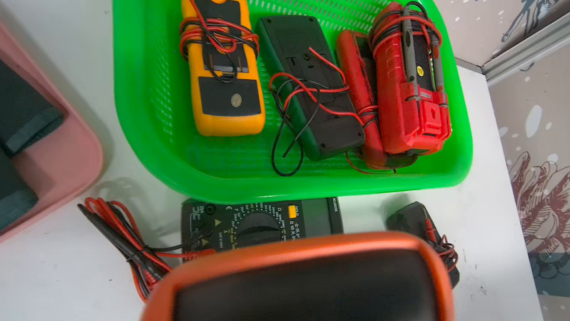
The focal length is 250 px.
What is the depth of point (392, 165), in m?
0.32
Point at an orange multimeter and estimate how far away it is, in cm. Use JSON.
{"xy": [218, 40], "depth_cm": 23.3}
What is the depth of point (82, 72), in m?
0.22
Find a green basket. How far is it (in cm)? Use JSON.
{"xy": [144, 36], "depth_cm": 16.8}
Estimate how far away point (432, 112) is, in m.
0.30
